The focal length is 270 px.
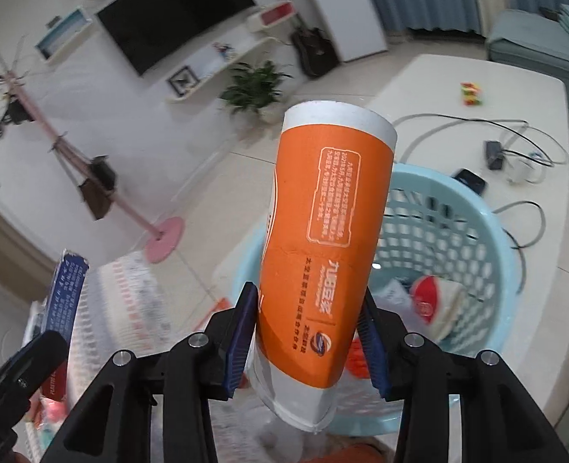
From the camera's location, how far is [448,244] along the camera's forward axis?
10.59 inches

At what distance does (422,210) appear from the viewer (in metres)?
0.274

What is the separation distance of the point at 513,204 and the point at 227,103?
192.4 cm

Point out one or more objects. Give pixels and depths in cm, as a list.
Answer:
- blue basket (492,257): 17.4 cm
- orange paper cup (325,257): 8.6 cm

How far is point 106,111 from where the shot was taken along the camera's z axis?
129.9 cm

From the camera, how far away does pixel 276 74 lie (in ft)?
5.316

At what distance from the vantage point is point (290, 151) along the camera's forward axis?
9.6cm

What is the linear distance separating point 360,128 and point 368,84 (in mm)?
1973

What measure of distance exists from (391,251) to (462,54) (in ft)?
7.101

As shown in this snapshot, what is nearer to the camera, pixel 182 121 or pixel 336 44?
pixel 182 121

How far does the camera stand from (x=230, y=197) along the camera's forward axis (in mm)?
1587

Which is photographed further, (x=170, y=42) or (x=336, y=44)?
(x=336, y=44)

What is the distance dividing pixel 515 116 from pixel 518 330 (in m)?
0.600

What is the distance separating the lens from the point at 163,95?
1503 mm

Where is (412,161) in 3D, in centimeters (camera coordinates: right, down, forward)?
(31.6, -17.3, 58.6)

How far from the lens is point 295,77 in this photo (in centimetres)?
206.5

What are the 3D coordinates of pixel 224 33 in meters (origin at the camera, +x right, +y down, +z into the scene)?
(-0.487, -1.470, 1.546)

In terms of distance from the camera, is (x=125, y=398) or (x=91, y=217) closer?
(x=125, y=398)
